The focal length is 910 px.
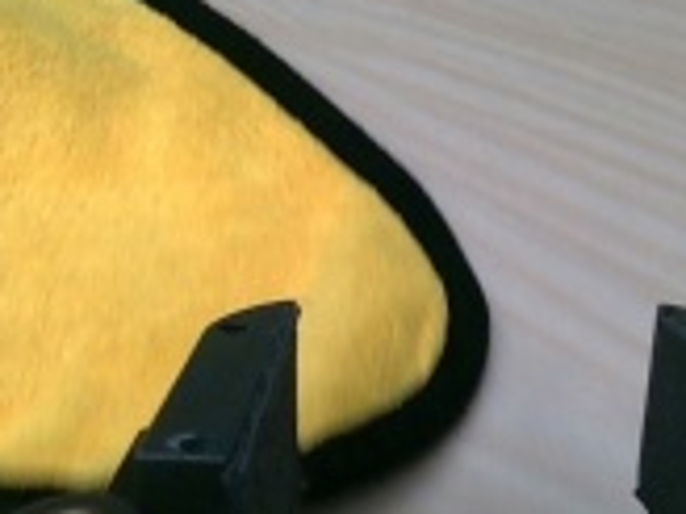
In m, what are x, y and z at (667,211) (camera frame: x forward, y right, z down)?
(0.180, 0.065, -0.009)

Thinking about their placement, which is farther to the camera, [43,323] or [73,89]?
[73,89]

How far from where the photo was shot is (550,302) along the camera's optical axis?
170 millimetres

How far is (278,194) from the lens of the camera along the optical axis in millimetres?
188

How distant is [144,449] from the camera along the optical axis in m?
0.073

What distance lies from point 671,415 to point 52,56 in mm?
155

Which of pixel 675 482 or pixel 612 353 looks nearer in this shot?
pixel 675 482

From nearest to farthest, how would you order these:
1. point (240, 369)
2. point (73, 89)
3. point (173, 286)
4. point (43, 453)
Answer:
point (240, 369)
point (43, 453)
point (173, 286)
point (73, 89)

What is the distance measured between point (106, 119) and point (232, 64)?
31 millimetres

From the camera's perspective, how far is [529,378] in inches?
6.32

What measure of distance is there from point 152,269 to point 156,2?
3.15 inches

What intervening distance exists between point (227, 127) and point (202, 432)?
131mm

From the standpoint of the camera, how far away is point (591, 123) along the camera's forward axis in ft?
0.640

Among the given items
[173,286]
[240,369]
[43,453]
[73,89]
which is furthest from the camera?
[73,89]

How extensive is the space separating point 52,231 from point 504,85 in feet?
0.332

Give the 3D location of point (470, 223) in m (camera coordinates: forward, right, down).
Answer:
(0.182, 0.026, -0.007)

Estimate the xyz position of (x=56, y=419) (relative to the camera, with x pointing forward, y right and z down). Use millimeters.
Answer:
(156, -49, 28)

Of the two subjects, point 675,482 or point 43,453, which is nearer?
point 675,482

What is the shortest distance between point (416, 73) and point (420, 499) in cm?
10.1

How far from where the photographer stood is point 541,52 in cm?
20.9

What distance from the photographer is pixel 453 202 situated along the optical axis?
18.5 cm

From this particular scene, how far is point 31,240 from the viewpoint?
183 mm

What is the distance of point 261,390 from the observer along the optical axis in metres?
0.083
